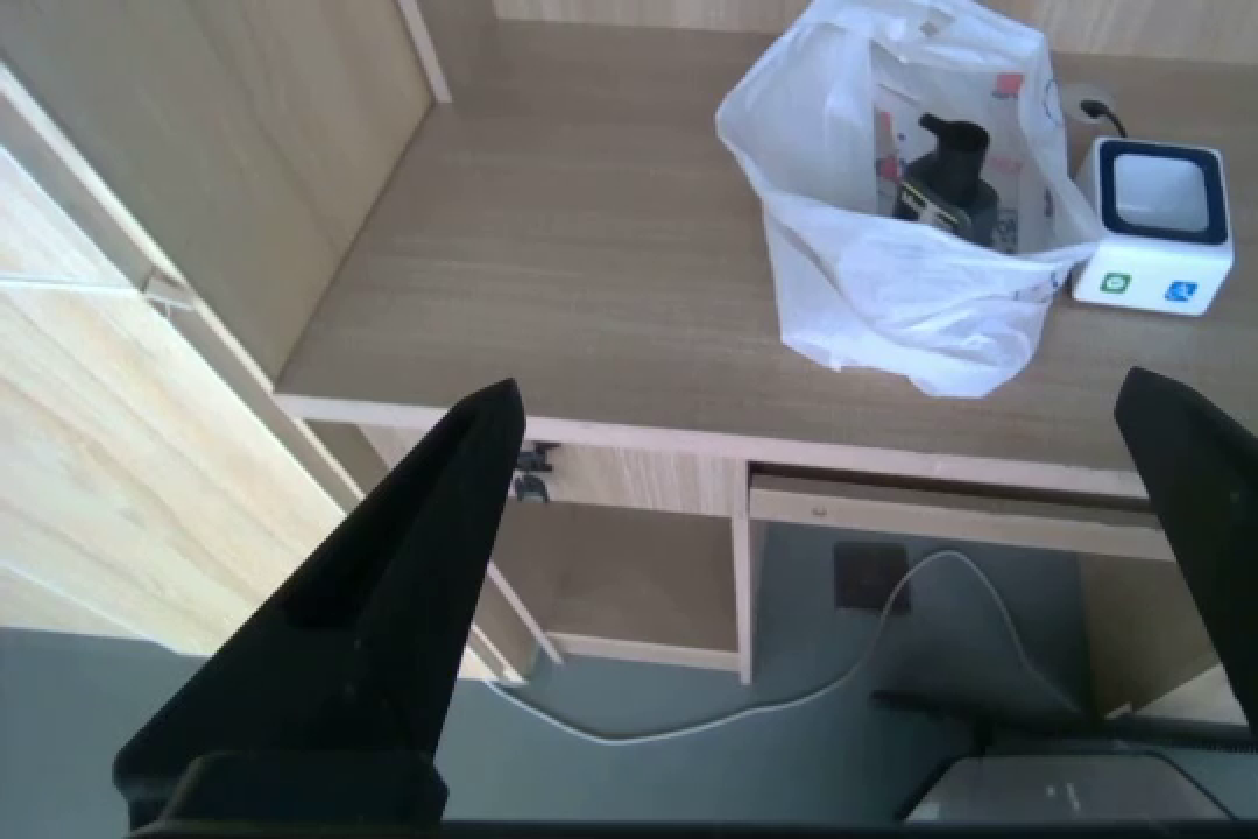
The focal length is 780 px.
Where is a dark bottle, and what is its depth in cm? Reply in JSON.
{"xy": [944, 199], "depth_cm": 46.5}
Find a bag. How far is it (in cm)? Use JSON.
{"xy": [914, 304], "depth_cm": 45.0}
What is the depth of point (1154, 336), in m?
0.531
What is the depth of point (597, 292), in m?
0.550
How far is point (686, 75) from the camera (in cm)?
69.9
